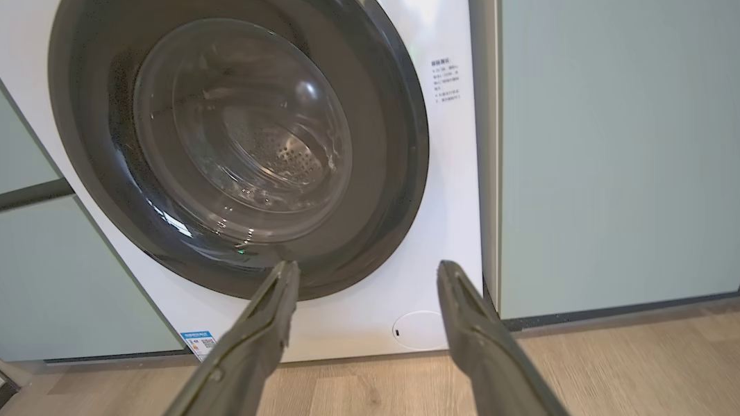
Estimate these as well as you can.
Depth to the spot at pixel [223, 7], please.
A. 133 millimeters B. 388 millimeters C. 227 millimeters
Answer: B. 388 millimeters
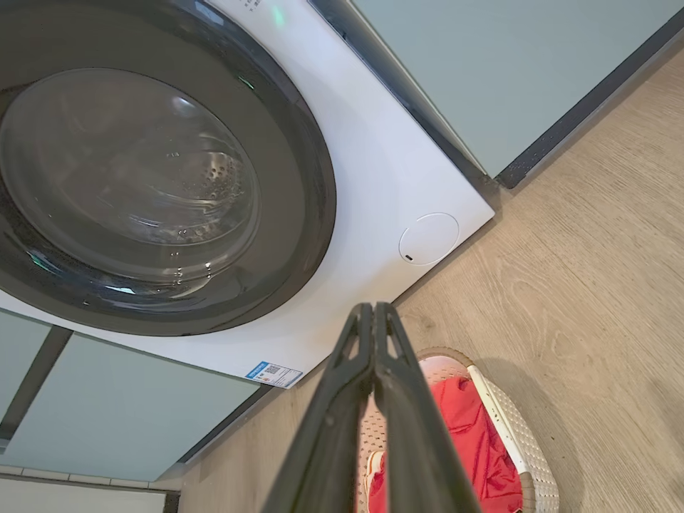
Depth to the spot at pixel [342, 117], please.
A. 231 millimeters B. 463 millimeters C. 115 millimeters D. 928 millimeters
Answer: B. 463 millimeters
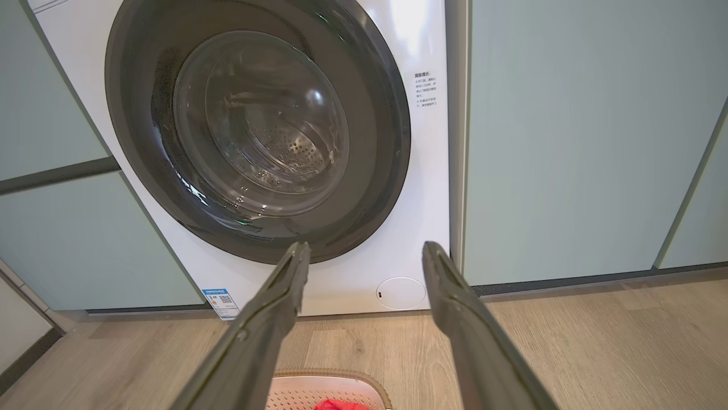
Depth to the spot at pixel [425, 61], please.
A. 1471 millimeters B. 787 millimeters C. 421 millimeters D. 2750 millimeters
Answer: C. 421 millimeters
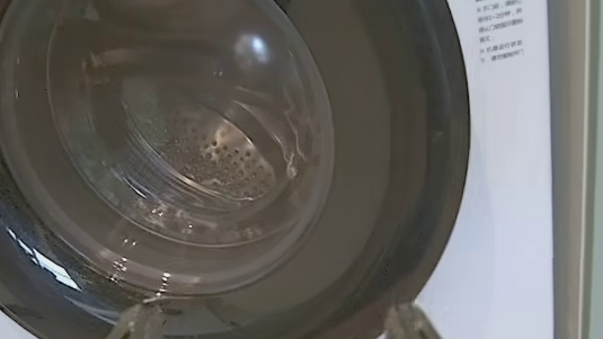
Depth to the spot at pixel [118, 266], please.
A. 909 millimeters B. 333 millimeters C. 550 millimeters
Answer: C. 550 millimeters
